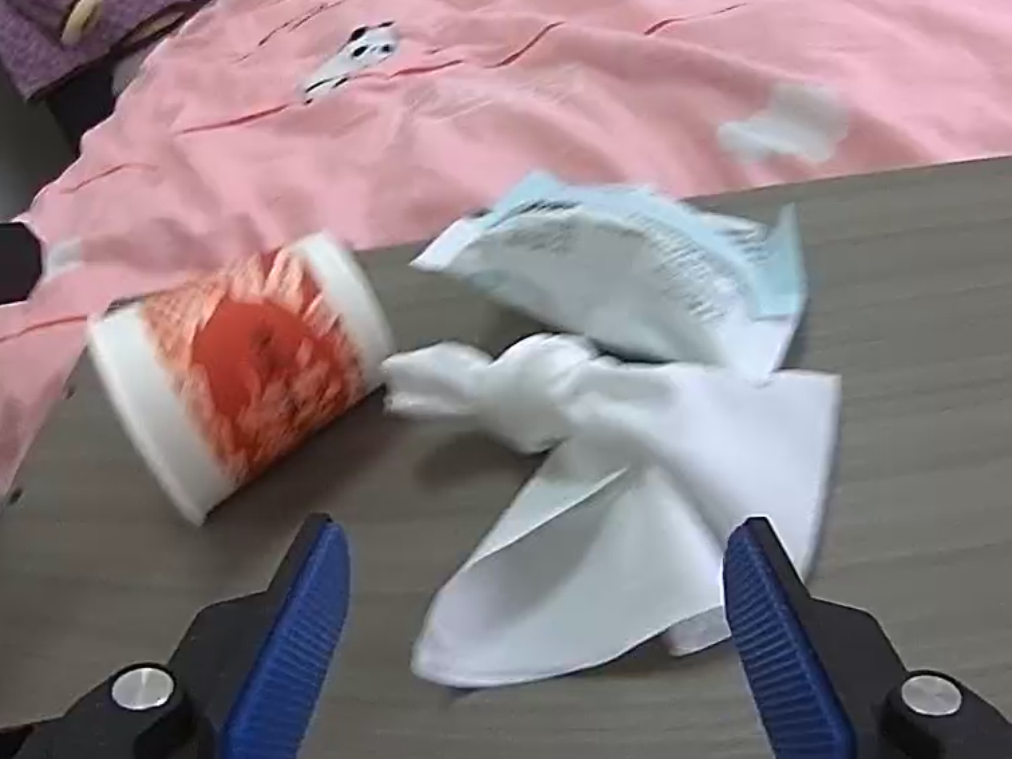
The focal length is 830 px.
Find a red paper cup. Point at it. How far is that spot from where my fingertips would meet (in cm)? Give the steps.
Where the fingertips would meet: at (544, 552), depth ≈ 12.9 cm
Red paper cup: at (220, 374), depth ≈ 21.7 cm
Ahead = object depth - fingertip depth = 21.7 - 12.9 = 8.8 cm
Right of the fingertips ≈ -8.9 cm
Down from the fingertips ≈ -2.3 cm
Distance = √(ahead² + right² + down²) = √(8.8² + (-8.9)² + (-2.3)²) = 12.7 cm
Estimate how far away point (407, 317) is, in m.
0.291
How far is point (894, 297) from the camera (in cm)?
23.2
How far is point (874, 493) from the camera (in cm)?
19.0
